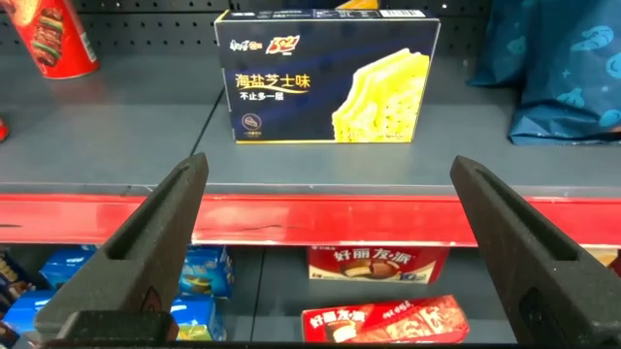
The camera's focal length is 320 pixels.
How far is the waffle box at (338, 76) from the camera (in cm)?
32.0
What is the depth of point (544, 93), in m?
0.350
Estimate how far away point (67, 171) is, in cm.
31.2
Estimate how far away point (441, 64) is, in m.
0.518
